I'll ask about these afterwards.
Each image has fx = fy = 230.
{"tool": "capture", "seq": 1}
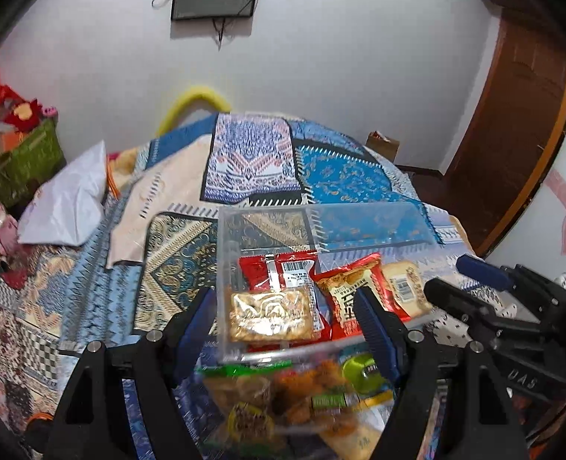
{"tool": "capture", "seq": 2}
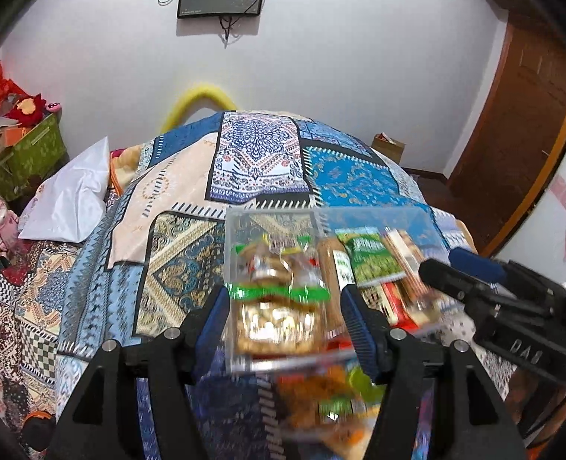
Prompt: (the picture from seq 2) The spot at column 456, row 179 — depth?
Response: The camera's distance to the spot at column 456, row 179 comes out to 1671 mm.

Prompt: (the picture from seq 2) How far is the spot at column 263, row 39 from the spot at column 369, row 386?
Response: The actual distance between the spot at column 263, row 39 and the spot at column 369, row 386 is close to 1325 mm.

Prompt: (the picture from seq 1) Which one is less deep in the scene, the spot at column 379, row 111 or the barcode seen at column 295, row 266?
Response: Out of the spot at column 379, row 111 and the barcode seen at column 295, row 266, closest to the camera is the barcode seen at column 295, row 266.

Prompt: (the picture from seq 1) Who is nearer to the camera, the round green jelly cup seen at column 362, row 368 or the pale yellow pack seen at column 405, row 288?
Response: Looking at the round green jelly cup seen at column 362, row 368 and the pale yellow pack seen at column 405, row 288, what sits nearer the lens is the round green jelly cup.

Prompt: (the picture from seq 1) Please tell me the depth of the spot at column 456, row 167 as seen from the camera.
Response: Measured from the camera, the spot at column 456, row 167 is 1627 mm away.

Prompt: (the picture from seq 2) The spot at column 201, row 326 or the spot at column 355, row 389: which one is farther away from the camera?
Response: Depth comparison of the spot at column 201, row 326 and the spot at column 355, row 389: the farther is the spot at column 355, row 389.

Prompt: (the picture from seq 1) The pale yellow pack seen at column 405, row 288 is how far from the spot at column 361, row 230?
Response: The Euclidean distance from the spot at column 361, row 230 to the pale yellow pack seen at column 405, row 288 measures 112 mm.

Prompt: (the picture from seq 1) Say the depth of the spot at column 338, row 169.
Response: The camera is separated from the spot at column 338, row 169 by 455 mm.

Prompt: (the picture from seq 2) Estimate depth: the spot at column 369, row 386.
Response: The z-distance from the camera to the spot at column 369, row 386 is 160 mm.

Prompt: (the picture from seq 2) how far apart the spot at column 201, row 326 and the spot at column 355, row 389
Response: The Euclidean distance from the spot at column 201, row 326 to the spot at column 355, row 389 measures 159 mm.

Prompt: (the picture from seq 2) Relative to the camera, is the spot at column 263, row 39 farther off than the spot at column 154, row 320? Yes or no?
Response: yes

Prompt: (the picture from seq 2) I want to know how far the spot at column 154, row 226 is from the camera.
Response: Relative to the camera, the spot at column 154, row 226 sits at a depth of 279 mm.

